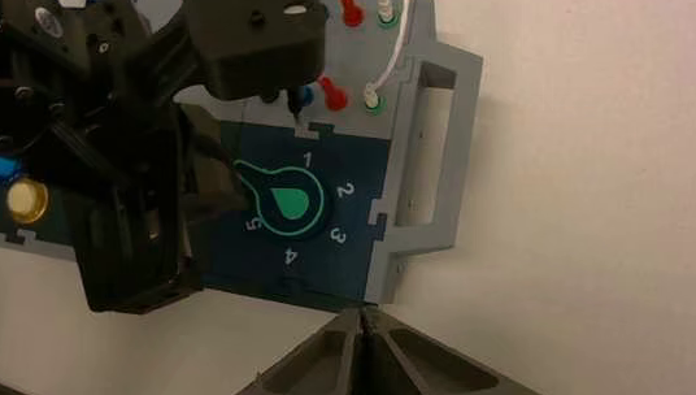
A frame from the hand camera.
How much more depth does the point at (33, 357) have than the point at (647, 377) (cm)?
about 9.5 centimeters
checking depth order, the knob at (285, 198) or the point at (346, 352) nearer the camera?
the point at (346, 352)
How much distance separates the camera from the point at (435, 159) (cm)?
about 40.9 centimeters
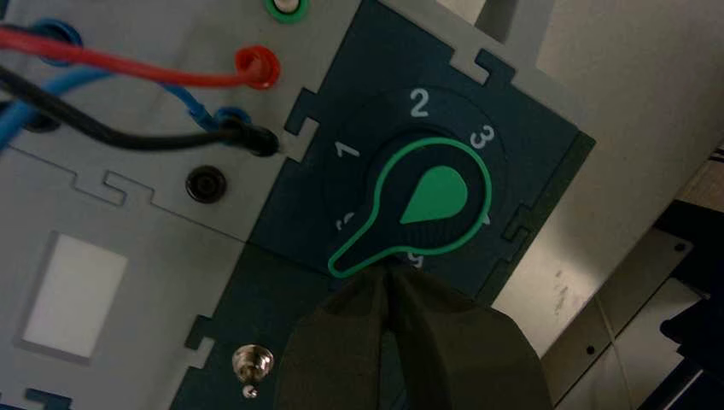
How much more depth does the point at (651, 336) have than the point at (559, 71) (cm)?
about 14.5 centimeters
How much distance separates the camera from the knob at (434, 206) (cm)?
about 12.5 centimeters
